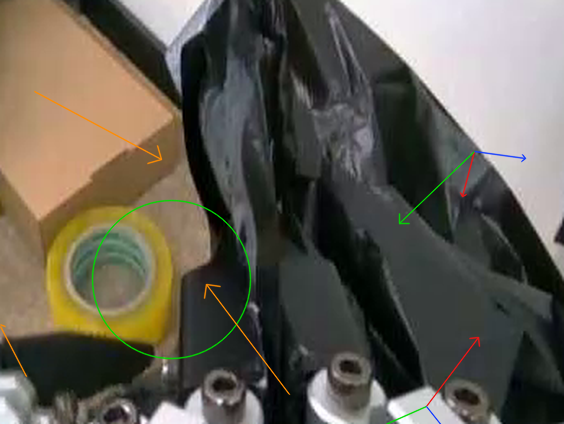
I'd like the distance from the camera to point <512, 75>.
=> 0.411 m
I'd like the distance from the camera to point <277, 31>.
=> 0.143 m
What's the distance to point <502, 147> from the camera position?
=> 0.433 m
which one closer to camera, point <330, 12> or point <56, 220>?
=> point <330, 12>
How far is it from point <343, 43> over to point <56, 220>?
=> 0.403 m
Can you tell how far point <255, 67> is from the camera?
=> 0.131 m
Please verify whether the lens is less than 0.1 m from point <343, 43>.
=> nope
